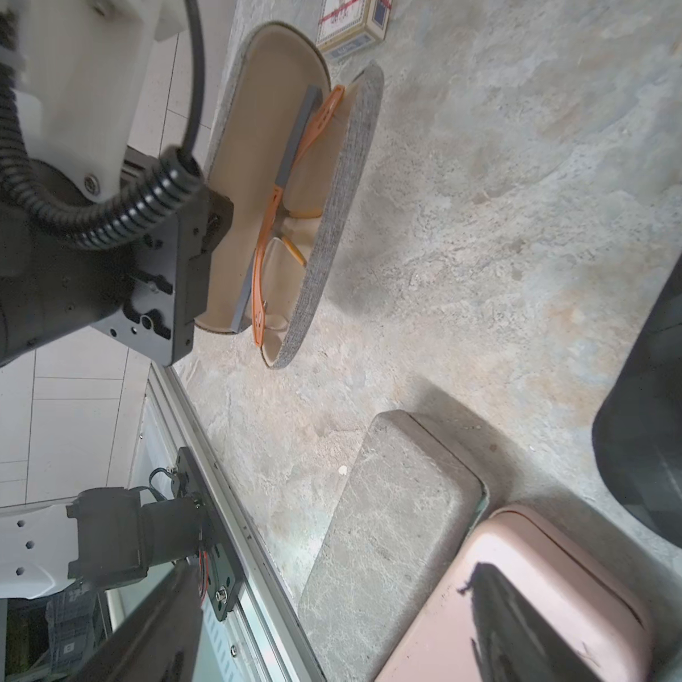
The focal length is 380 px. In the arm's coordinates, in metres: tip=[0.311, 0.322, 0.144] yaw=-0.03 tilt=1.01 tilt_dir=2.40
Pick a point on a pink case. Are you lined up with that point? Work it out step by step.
Pink case: pixel (595, 614)
Spot straight below the gripper: (547, 502)
Gap right in the image ≈ 0.027 m
Gap up in the image ≈ -0.026 m
Image right, in the arm's axes = (cos(yaw), sin(yaw)) = (cos(-0.03), sin(-0.03)) = (1.000, -0.030)
Image up, in the arm's axes = (-sin(yaw), cos(yaw)) = (0.030, 1.000)
Move = gap right · image right + gap up · image up = 0.027 · (1.000, -0.030) + (-0.026) · (0.030, 1.000) = (0.026, -0.027) m
Goal = tip + move = (0.311, 0.322) + (0.026, -0.027) = (0.337, 0.295) m
Length of the move = √(0.026² + (-0.027)²) = 0.037 m
Lined up (within 0.02 m)? 0.037 ≥ 0.02, so no
